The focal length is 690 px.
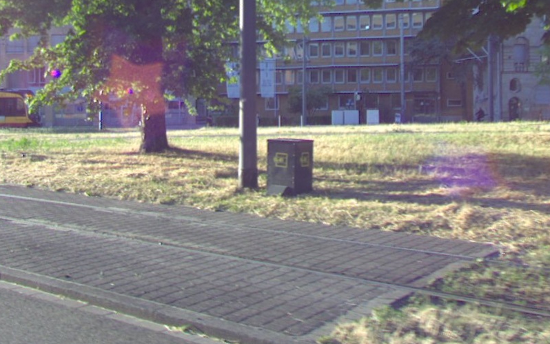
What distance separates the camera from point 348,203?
395 inches

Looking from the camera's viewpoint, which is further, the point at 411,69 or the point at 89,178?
the point at 411,69

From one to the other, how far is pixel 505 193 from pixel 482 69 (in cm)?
6752

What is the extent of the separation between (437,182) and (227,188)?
3.48 metres

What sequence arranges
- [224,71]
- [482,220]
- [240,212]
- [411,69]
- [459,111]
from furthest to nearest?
[459,111]
[411,69]
[224,71]
[240,212]
[482,220]

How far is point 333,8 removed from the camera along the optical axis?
767 inches

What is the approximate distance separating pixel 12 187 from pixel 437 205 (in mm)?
8018

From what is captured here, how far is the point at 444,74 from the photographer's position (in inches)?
3197

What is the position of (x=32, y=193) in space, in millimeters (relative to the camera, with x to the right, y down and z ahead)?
(-4417, 393, 12229)

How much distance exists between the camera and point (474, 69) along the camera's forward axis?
8014 cm

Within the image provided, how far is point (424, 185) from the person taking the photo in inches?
454

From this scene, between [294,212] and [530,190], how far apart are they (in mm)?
3511

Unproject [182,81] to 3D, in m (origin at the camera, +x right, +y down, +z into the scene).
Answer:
(-2.12, -2.01, 15.54)

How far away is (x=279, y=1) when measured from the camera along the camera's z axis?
19.9 metres

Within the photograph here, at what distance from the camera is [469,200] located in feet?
32.1

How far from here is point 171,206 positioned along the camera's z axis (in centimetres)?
1070

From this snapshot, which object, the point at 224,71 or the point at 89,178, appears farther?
the point at 224,71

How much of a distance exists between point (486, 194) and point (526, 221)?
184 cm

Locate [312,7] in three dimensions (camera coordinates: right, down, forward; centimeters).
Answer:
(108, -467, 1991)

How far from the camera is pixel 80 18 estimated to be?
16.9 m

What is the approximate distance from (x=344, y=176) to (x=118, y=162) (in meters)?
5.34

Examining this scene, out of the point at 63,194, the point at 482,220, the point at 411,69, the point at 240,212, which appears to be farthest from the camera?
the point at 411,69

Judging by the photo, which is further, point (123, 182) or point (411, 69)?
point (411, 69)
